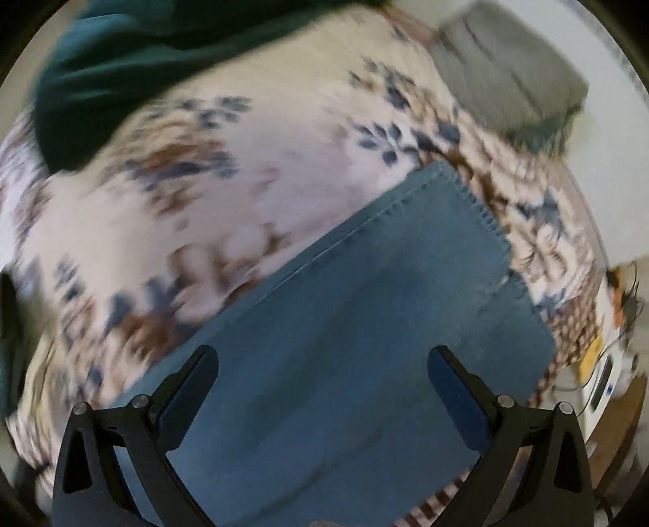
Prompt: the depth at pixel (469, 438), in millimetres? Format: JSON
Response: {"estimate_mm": 62}

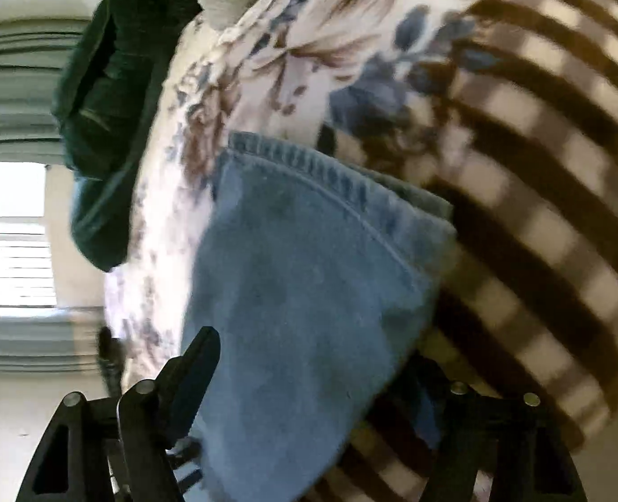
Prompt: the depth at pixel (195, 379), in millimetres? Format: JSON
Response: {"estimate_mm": 78}

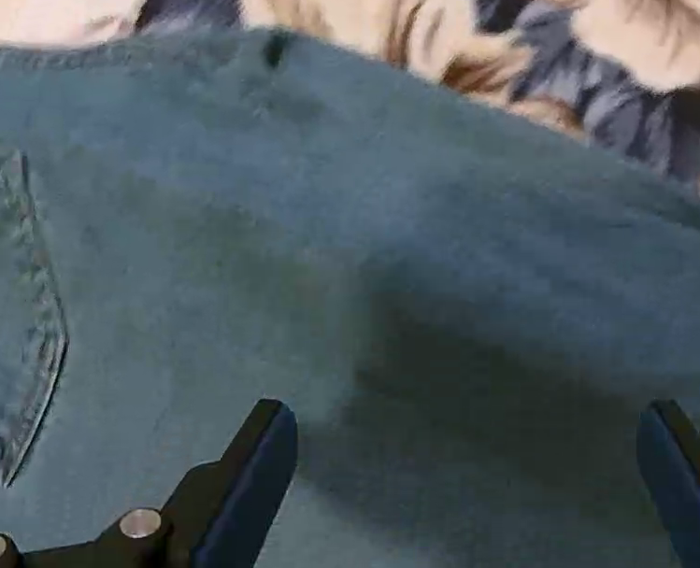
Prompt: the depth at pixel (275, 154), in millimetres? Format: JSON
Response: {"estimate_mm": 177}

